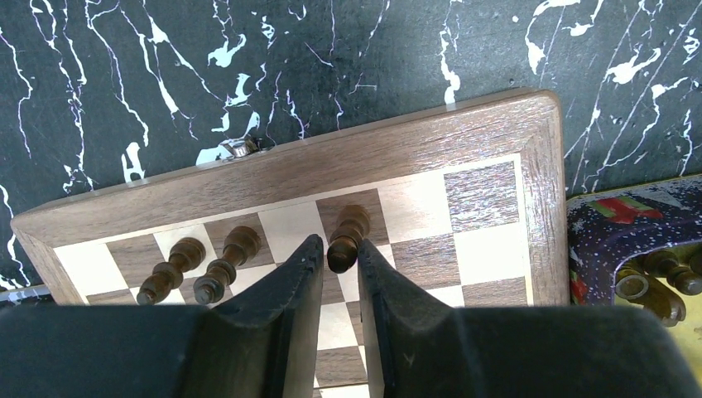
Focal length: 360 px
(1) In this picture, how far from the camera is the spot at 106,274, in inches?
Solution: 8.0
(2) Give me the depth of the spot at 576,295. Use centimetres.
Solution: 17.4
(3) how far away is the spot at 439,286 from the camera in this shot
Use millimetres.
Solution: 183
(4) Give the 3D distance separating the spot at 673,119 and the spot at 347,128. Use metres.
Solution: 0.155
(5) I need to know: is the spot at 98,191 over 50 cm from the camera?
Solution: No
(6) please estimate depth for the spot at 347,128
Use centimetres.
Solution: 18.4
